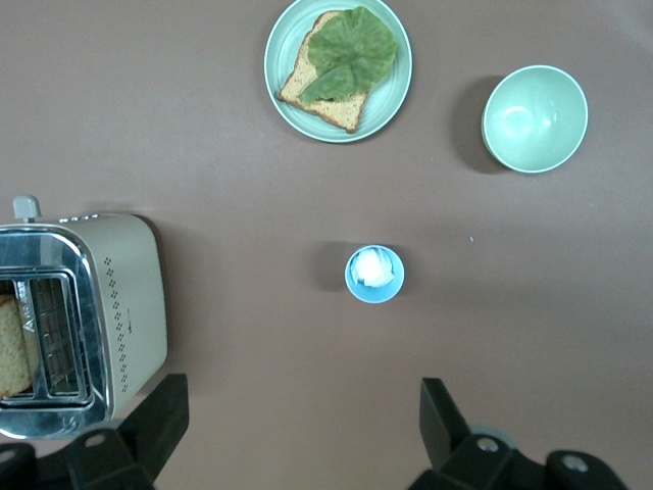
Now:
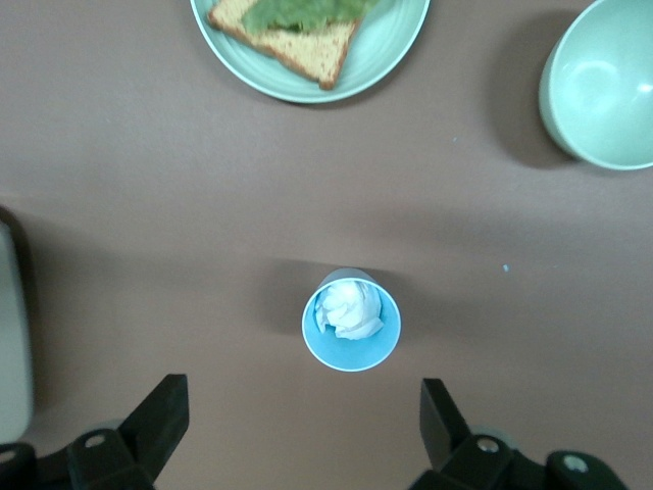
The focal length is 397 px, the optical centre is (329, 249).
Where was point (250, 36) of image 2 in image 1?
[303, 105]
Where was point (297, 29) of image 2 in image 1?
[332, 100]
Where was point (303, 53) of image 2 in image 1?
[336, 113]
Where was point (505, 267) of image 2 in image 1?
[471, 239]
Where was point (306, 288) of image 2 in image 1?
[342, 259]
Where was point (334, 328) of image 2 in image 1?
[362, 281]
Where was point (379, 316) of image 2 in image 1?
[391, 271]
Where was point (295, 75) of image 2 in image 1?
[331, 125]
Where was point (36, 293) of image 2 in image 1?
[167, 272]
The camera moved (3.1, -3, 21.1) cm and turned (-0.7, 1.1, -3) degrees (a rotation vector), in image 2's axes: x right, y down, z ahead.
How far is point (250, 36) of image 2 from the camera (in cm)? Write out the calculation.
Same point in image 1: (303, 105)
Lens distortion: small
Corrected for the turn = (303, 105) rotated by (0.7, -1.1, 3) degrees = (303, 98)
Shift in y = 98 − 36 = 62 px
Pixels from centre = 98 − 249 = -151 px
Depth = (focal length × move down − pixels from centre × move ahead) ÷ shift = (397 × (-3) − (-151) × 21.1) ÷ 62 = (-1191 − (-3186.1)) ÷ 62 = 1995.1 ÷ 62 = 32.2 cm
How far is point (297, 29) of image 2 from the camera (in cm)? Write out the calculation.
Same point in image 1: (332, 100)
Lens distortion: small
Corrected for the turn = (332, 100) rotated by (0.7, -1.1, 3) degrees = (332, 95)
Shift in y = 95 − 29 = 66 px
Pixels from centre = 95 − 249 = -154 px
Depth = (focal length × move down − pixels from centre × move ahead) ÷ shift = (397 × (-3) − (-154) × 21.1) ÷ 66 = (-1191 − (-3249.4)) ÷ 66 = 2058.4 ÷ 66 = 31.2 cm
